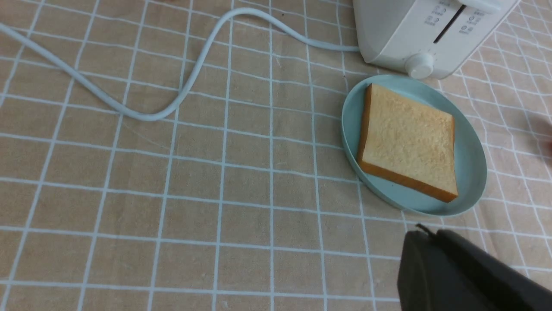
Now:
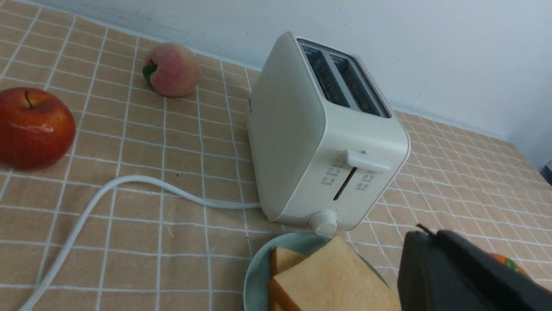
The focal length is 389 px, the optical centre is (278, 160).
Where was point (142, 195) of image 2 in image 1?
[253, 28]
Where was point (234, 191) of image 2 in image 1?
[334, 34]
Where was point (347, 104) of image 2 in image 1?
out of view
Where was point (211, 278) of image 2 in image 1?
[313, 104]
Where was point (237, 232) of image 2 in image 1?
[336, 69]
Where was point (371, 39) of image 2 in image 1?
out of view
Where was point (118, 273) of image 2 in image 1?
[239, 90]
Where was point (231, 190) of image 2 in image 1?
[331, 33]
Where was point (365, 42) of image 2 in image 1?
out of view
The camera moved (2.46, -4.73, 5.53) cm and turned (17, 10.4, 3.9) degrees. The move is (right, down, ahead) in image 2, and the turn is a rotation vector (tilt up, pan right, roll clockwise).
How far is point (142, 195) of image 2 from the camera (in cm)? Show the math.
Same point in image 1: (253, 28)
Lens distortion: small
Without the rotation = (253, 28) rotated by (-17, -10.4, -3.9) degrees = (178, 151)
Parallax in y = 151 - 195 = -44 px
Pixels from centre = 151 - 160 = -9 px
Depth = (focal length * move down - pixels from centre * move ahead) / parallax = (389 * (-4.73) - (-9) * 5.53) / (-44) = (-1839.97 - (-49.77)) / (-44) = -1790.2 / (-44) = 40.7 cm
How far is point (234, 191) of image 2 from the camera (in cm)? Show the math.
Same point in image 1: (334, 34)
Lens distortion: small
Without the rotation = (334, 34) rotated by (-17, -10.4, -3.9) degrees = (257, 153)
Parallax in y = 153 - 191 = -38 px
Pixels from centre = 153 - 160 = -7 px
Depth = (focal length * move down - pixels from centre * move ahead) / parallax = (389 * (-4.73) - (-7) * 5.53) / (-38) = (-1839.97 - (-38.71)) / (-38) = -1801.26 / (-38) = 47.4 cm
